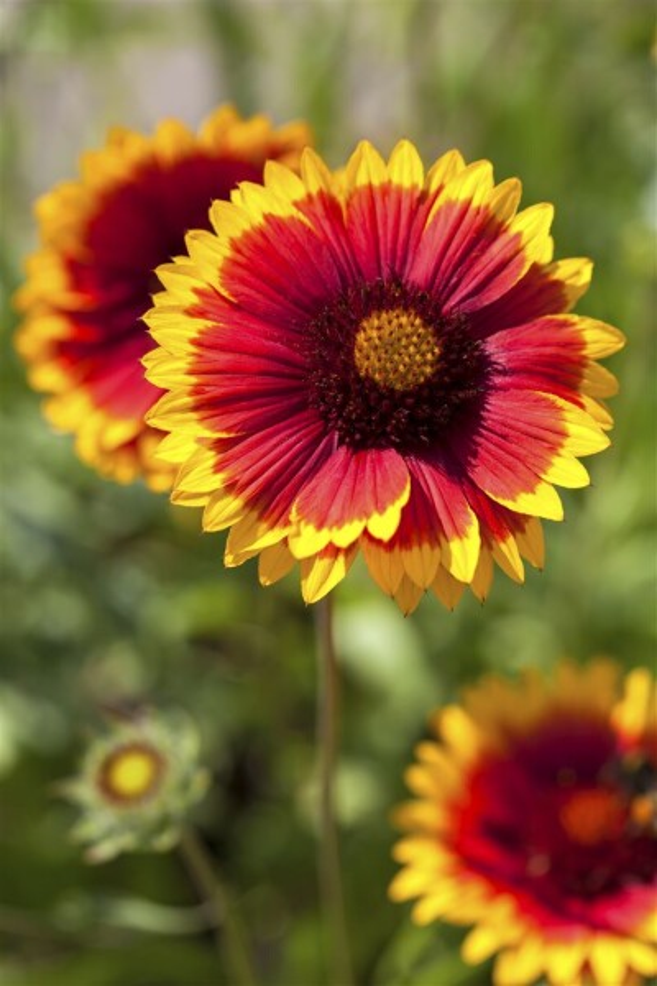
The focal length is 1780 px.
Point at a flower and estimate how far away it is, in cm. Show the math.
Position in the image: (378, 375)
Endpoints: (158, 273), (598, 451)
Size in pixels = sqrt((598 - 158)^2 + (451 - 273)^2) = 475 px
Actual size ≈ 7.2 cm
Depth = focal length * actual size / size in pixels = 1780 * 7.2 / 475 = 27.0 cm
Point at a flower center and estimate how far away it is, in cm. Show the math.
Position in the image: (391, 367)
Endpoints: (303, 340), (482, 393)
Size in pixels = sqrt((482 - 303)^2 + (393 - 340)^2) = 187 px
Actual size ≈ 2.9 cm
Depth = focal length * actual size / size in pixels = 1780 * 2.9 / 187 = 27.6 cm
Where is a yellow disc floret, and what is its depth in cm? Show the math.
Position in the image: (396, 349)
Endpoints: (358, 329), (434, 370)
Size in pixels = sqrt((434 - 358)^2 + (370 - 329)^2) = 86 px
Actual size ≈ 1.3 cm
Depth = focal length * actual size / size in pixels = 1780 * 1.3 / 86 = 26.9 cm
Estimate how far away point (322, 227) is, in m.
0.28
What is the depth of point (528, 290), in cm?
27.7
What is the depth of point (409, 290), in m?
0.28
